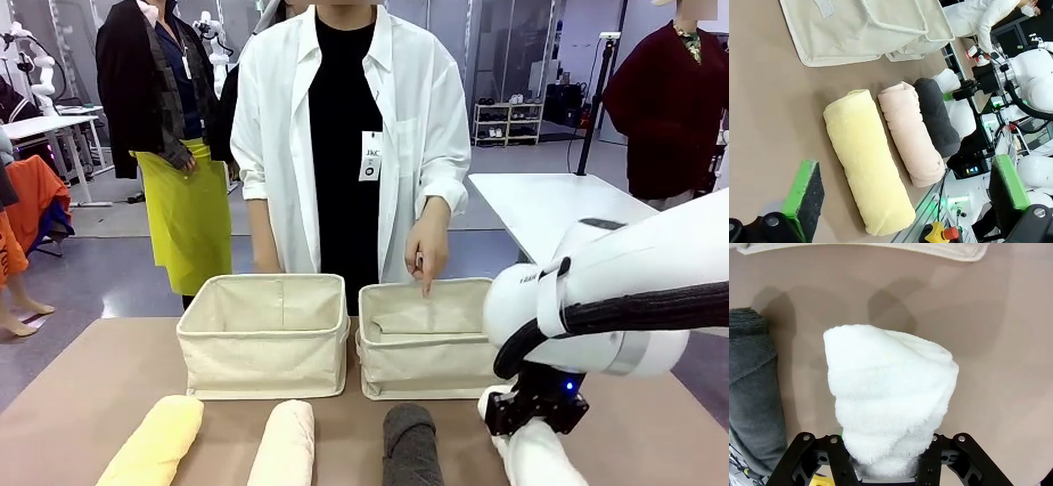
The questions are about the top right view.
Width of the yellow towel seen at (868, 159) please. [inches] 2.9
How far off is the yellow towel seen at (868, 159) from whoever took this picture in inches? 16.7
